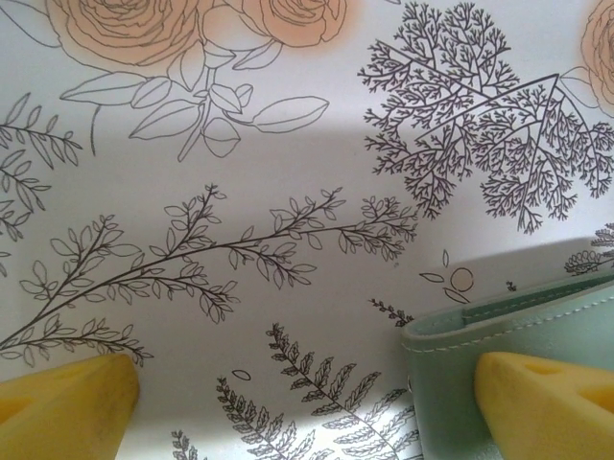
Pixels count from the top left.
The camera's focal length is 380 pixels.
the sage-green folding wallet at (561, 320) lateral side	Right.
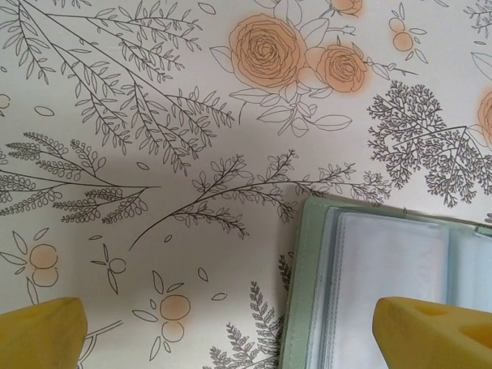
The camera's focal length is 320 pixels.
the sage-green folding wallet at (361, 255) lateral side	Right.
